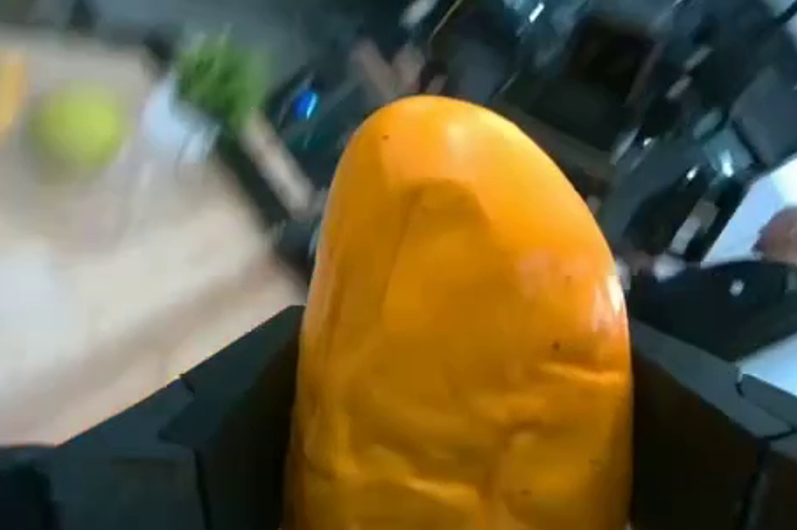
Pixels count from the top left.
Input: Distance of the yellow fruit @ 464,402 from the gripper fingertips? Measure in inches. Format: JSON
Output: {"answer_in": 1.5}
